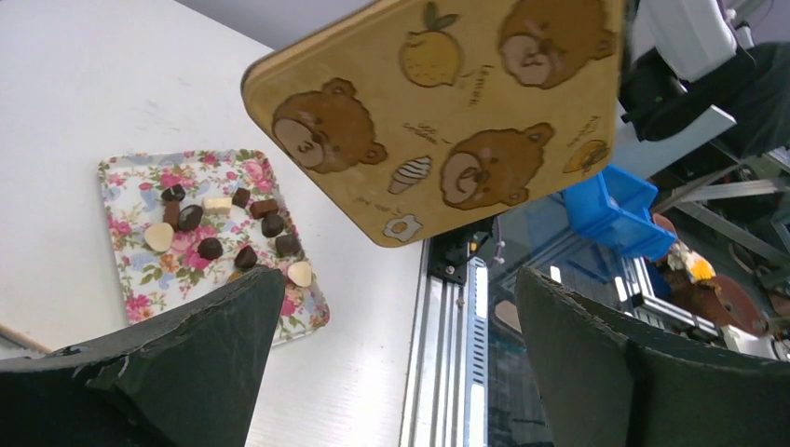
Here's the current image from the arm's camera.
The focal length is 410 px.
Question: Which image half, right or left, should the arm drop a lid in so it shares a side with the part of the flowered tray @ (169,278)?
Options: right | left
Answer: left

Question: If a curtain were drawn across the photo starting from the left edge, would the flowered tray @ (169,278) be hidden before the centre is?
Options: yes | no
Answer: yes

